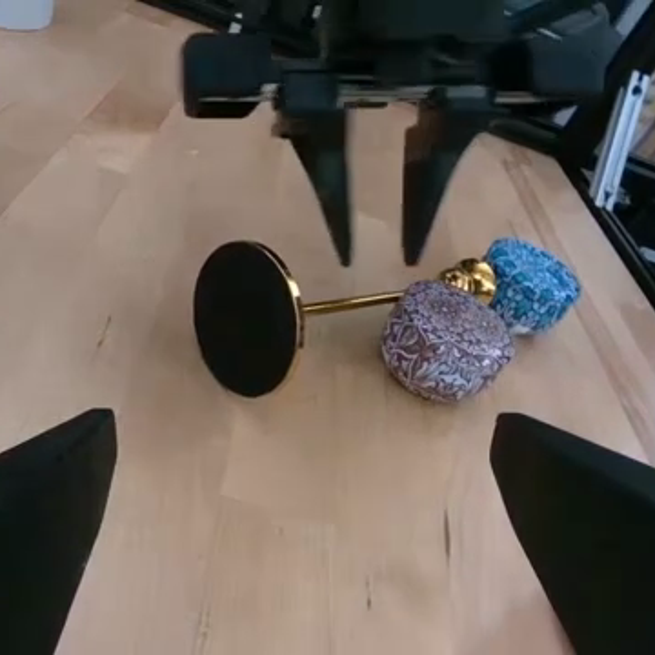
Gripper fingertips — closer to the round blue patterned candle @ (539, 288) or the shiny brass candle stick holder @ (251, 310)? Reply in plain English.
Closest is the shiny brass candle stick holder.
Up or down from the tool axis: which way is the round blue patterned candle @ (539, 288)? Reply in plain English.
Go down.
